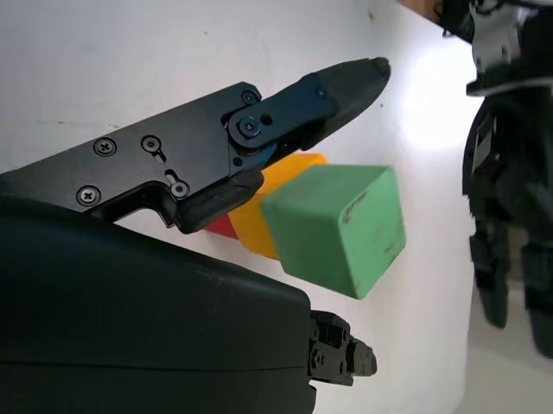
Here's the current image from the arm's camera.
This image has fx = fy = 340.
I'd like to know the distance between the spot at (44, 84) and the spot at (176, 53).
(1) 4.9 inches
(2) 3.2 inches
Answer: (2)
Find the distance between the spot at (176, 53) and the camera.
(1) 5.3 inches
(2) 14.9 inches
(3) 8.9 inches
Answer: (3)
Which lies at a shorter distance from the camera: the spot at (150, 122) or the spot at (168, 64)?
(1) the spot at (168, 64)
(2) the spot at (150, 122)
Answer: (2)
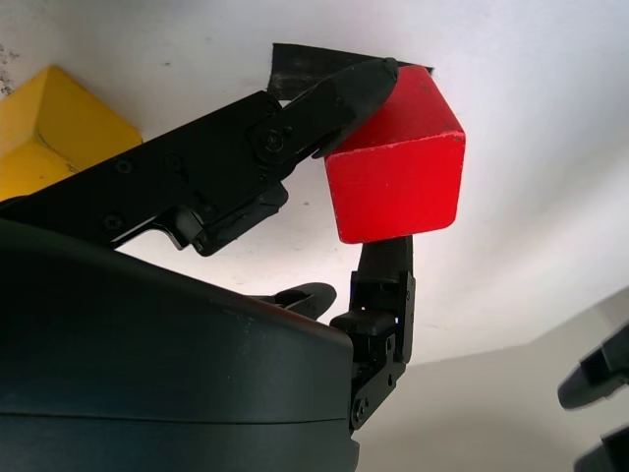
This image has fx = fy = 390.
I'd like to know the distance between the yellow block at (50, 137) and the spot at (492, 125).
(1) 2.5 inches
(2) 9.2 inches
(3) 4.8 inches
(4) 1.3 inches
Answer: (2)
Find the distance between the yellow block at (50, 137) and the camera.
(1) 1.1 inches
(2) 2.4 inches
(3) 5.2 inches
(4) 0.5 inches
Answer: (3)
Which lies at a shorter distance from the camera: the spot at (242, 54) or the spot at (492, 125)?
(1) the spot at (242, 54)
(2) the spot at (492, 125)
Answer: (1)
